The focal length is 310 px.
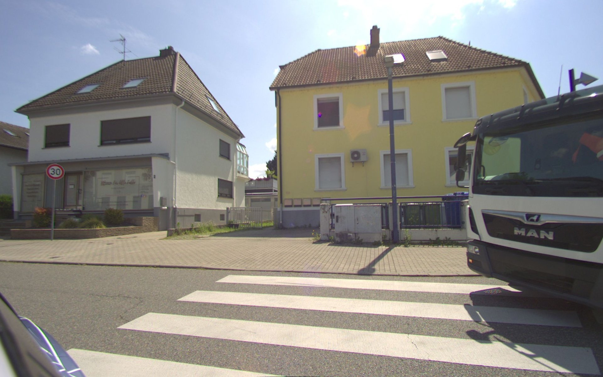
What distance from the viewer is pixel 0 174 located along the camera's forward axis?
2392 centimetres

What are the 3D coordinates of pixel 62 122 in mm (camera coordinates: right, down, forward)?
(-14489, -3919, 19384)

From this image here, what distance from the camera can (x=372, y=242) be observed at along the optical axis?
367 inches

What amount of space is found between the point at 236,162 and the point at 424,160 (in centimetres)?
1579

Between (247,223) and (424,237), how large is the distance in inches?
517

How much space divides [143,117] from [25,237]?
27.1 feet

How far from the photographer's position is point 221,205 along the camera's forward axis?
23409 millimetres

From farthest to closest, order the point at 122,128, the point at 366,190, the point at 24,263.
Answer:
the point at 122,128 > the point at 366,190 > the point at 24,263

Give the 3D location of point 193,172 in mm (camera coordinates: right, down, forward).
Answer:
(-6498, -899, 19784)

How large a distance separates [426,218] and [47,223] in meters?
15.5

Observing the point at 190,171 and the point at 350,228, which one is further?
the point at 190,171

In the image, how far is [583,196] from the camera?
3423 mm

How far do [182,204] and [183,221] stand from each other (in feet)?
3.25

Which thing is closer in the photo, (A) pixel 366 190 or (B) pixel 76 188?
(A) pixel 366 190

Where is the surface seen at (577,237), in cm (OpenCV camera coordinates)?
(311, 54, 348)

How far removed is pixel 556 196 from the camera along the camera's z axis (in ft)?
12.0

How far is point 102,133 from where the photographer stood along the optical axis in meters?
18.7

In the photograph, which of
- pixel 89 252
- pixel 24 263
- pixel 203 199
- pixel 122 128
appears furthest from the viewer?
pixel 203 199

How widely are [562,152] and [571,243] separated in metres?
1.92

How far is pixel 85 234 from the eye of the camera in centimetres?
1231

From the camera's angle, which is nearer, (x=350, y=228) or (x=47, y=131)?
(x=350, y=228)

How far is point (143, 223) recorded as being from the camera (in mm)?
15385

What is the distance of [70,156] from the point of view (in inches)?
749
